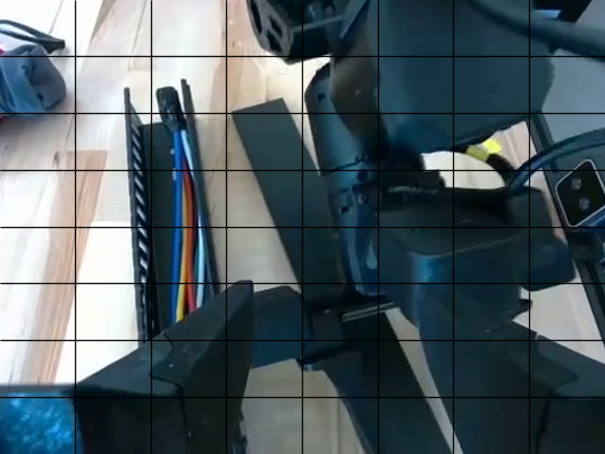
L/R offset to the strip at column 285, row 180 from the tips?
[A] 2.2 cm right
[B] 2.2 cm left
B
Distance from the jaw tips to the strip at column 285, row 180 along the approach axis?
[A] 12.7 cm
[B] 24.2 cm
B
